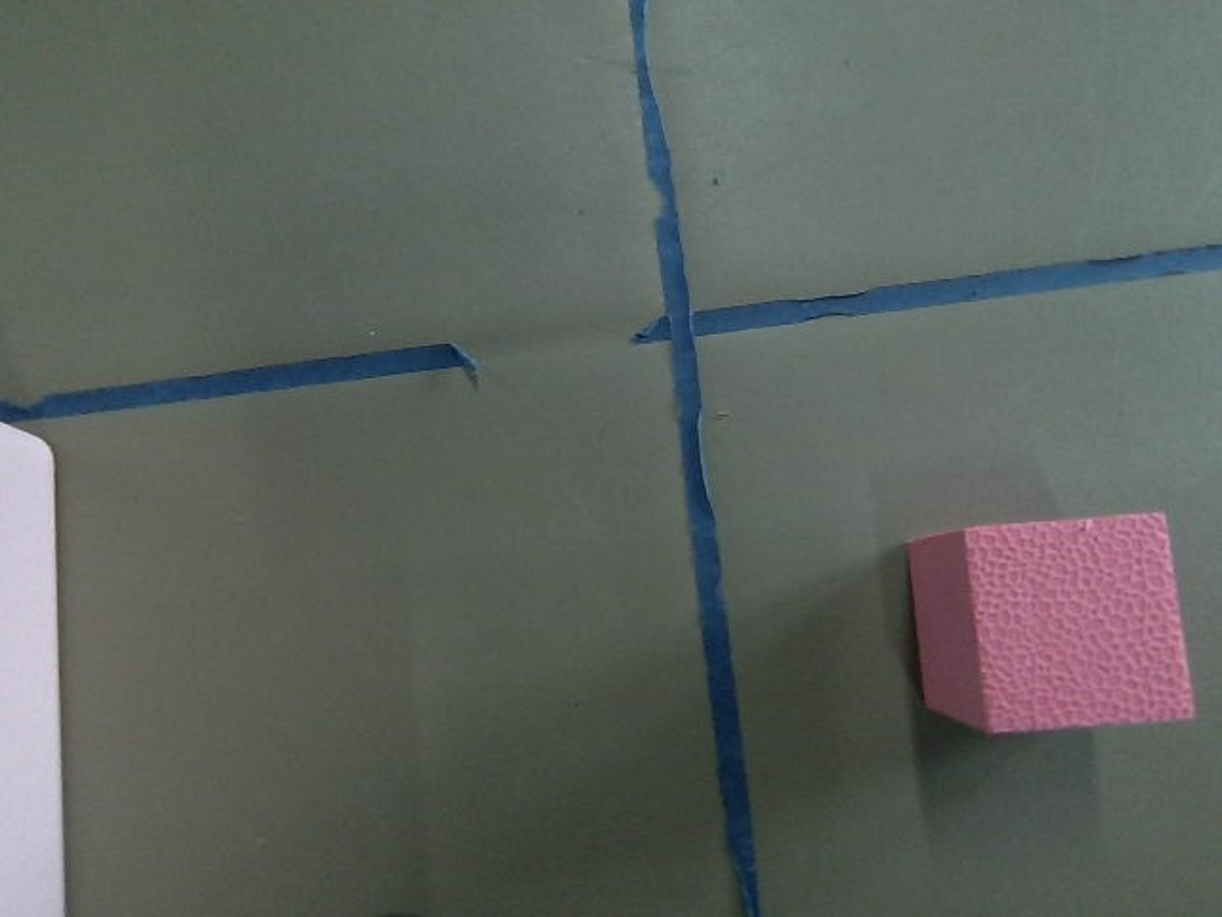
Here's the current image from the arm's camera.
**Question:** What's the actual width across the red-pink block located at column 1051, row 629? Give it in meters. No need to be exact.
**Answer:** Side to side, the width of the red-pink block located at column 1051, row 629 is about 0.08 m.

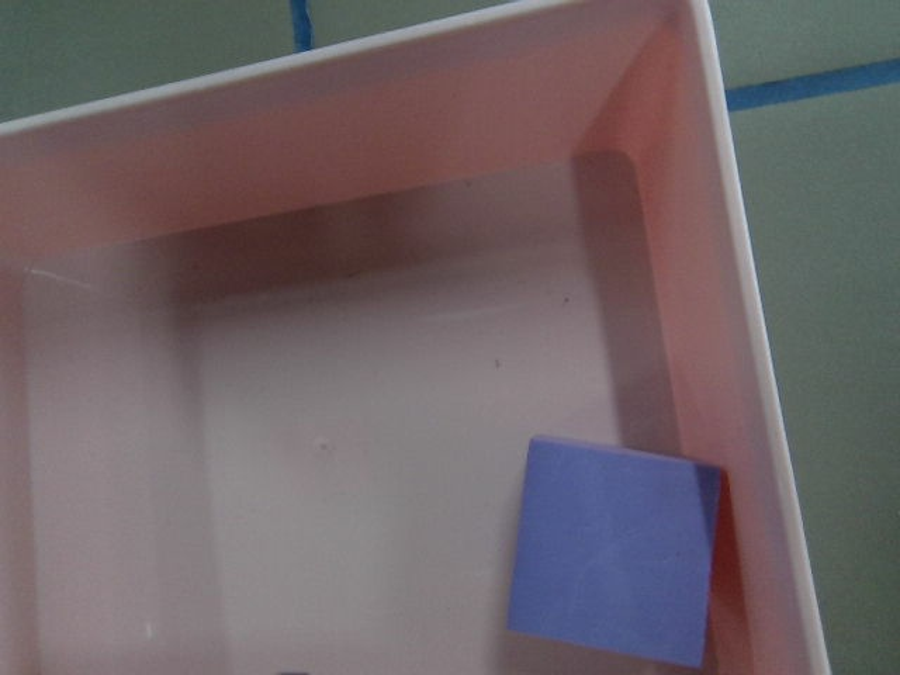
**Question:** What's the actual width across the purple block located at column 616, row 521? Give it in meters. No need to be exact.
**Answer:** Side to side, the width of the purple block located at column 616, row 521 is about 0.06 m.

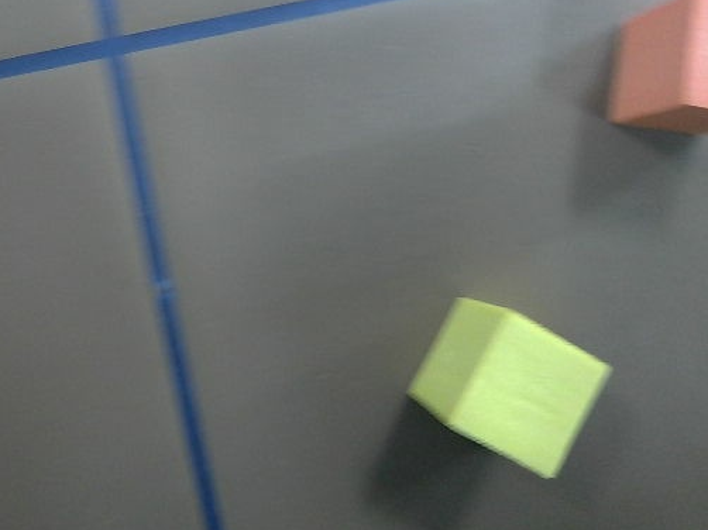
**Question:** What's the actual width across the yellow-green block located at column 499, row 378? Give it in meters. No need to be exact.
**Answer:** Side to side, the width of the yellow-green block located at column 499, row 378 is about 0.08 m.

